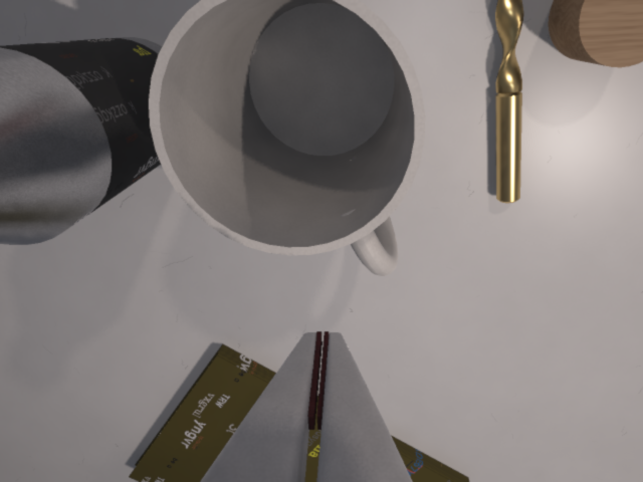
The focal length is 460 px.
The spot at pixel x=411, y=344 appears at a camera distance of 303 mm.
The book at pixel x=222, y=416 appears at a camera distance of 330 mm.
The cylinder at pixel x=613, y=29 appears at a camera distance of 181 mm.
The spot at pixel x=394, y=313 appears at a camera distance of 294 mm.
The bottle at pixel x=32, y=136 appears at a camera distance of 136 mm.
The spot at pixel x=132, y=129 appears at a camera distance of 177 mm.
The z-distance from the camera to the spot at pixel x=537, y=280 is 274 mm.
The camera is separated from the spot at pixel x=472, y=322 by 292 mm.
